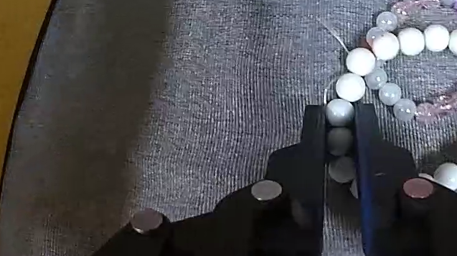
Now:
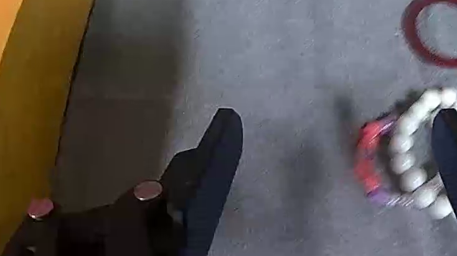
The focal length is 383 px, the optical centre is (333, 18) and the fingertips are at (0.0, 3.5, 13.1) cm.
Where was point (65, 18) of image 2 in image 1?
[7, 17]
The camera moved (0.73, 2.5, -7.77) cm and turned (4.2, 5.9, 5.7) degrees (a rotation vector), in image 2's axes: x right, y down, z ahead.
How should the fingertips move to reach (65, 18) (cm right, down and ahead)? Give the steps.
Match in image 1: (7, 17)
Lens distortion: too large to triangulate
Depth ≈ 17.3 cm
Right of the camera ≈ -14.7 cm
Down from the camera ≈ 0.0 cm
Offset = (right, down, depth) - fingertips = (-14.7, 0.0, 17.3) - (0.0, 3.5, 13.1) = (-14.7, -3.5, 4.2) cm
Between the fingers? no
